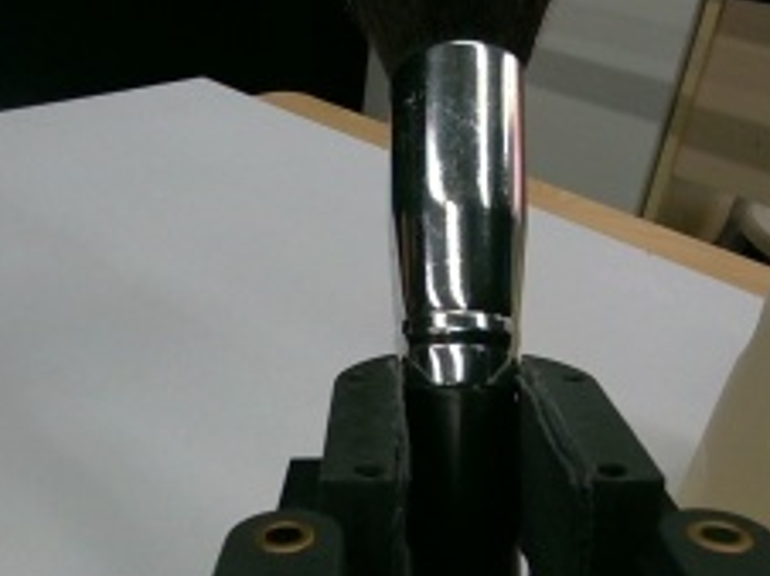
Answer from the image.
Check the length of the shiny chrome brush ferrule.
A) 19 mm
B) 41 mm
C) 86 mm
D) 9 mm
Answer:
B) 41 mm
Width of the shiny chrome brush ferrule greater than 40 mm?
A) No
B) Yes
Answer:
A) No
